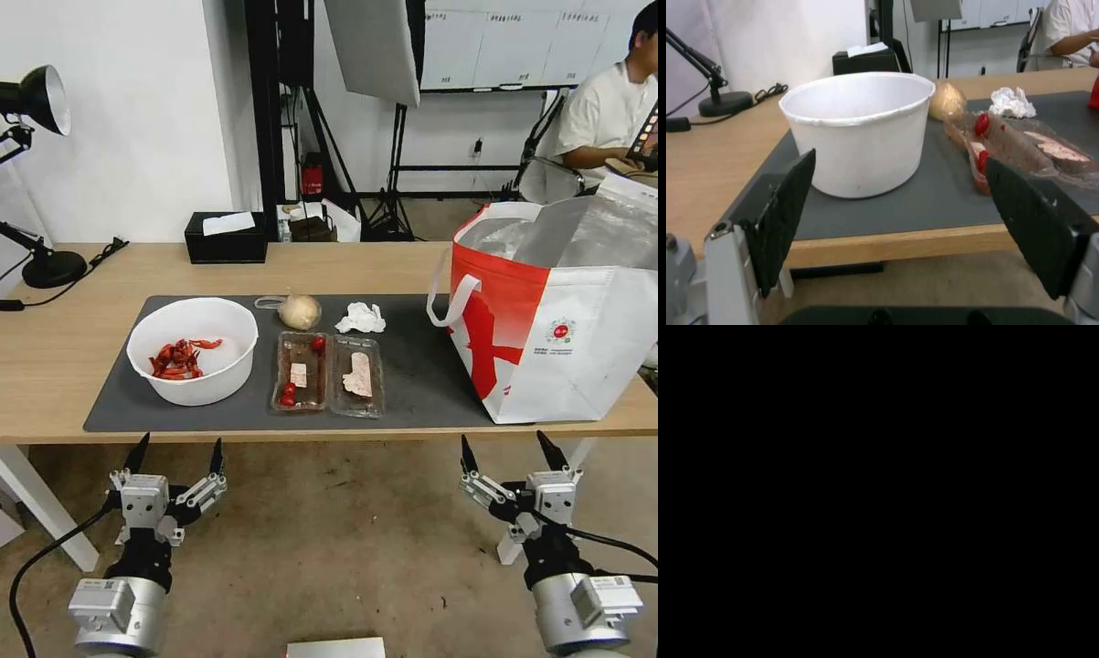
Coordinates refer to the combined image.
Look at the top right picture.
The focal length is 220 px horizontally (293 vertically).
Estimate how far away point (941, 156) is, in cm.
37.5
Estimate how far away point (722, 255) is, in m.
0.068
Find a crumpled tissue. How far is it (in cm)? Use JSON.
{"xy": [1012, 102], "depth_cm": 46.9}
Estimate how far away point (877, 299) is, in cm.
109.5
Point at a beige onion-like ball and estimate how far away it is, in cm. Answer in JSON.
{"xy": [947, 100], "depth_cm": 45.9}
